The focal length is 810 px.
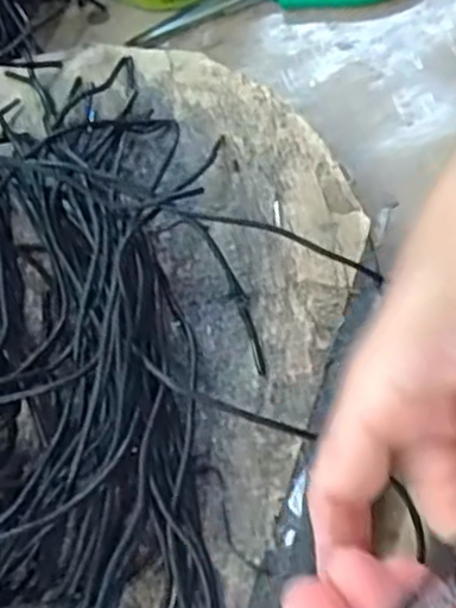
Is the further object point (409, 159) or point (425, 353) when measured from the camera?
point (409, 159)

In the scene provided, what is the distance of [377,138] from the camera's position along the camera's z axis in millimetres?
369

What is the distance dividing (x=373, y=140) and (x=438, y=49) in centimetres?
6.2

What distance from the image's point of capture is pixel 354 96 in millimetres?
385

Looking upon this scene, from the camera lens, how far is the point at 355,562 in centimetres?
19.8

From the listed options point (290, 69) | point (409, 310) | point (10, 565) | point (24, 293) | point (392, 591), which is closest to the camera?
point (392, 591)

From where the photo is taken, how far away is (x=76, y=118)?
1.252ft

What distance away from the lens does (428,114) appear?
36.6 cm

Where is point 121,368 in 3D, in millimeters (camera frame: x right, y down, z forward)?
(-37, 23, 302)

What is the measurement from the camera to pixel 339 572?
0.197 metres

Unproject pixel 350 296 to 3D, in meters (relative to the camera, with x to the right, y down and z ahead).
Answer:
(0.049, -0.003, 0.316)

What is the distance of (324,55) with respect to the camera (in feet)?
1.317

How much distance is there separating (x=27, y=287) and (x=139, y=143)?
3.23 inches

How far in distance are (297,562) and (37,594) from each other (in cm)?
8.6

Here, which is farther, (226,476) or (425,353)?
(226,476)

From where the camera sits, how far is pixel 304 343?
0.311m

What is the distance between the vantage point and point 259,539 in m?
0.281

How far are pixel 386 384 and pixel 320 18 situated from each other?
255 mm

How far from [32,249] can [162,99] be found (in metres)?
0.093

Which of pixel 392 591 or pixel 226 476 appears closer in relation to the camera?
pixel 392 591

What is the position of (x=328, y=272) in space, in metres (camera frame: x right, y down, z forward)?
(0.041, -0.013, 0.323)

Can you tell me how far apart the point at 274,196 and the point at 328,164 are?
28 mm

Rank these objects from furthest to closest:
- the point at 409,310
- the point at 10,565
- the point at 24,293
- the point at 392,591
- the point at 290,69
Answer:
the point at 290,69
the point at 24,293
the point at 10,565
the point at 409,310
the point at 392,591
